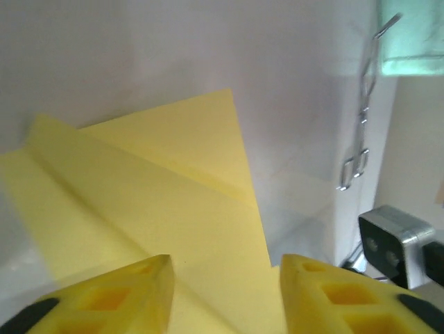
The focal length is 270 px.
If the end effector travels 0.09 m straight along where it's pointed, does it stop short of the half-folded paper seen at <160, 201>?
No.
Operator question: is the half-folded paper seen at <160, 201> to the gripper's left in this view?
Yes.
